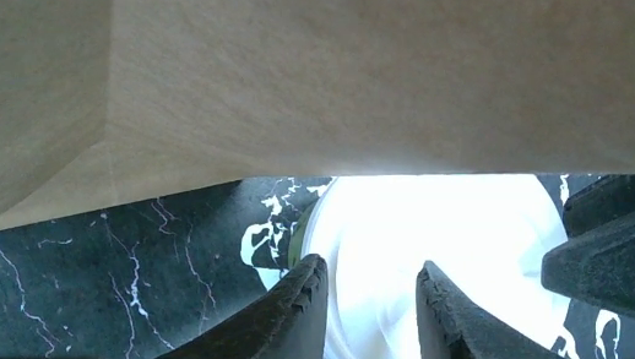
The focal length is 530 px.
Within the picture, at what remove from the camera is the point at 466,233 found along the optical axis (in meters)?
0.154

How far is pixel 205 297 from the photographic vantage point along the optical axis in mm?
256

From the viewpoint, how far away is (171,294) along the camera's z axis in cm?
25.2

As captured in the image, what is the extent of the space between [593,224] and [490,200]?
1.34 inches

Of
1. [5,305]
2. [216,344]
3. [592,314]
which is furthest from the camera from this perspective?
[592,314]

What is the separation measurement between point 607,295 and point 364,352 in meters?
0.068

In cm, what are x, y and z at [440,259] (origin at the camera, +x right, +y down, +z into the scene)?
(3.6, 2.3, 15.2)

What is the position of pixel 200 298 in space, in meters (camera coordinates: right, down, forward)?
(-0.054, 0.056, 0.255)

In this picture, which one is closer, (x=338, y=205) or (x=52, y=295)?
(x=338, y=205)

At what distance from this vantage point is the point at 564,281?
140mm

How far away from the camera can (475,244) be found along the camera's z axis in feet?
0.506

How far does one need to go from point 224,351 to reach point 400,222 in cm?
8.0

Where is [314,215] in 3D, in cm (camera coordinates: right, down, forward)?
(0.0, 1.1, 16.0)

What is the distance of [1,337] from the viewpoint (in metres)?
0.235

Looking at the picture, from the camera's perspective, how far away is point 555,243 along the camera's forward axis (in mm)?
159

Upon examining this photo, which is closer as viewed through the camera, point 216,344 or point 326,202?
point 216,344

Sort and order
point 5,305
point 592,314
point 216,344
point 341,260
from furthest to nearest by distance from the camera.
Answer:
1. point 592,314
2. point 5,305
3. point 341,260
4. point 216,344

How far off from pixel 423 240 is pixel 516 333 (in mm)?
66

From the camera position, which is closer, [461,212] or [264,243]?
[461,212]

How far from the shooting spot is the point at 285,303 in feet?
0.345

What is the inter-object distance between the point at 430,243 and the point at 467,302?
49 mm

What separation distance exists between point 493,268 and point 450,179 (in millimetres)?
30

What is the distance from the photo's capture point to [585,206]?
6.15 inches
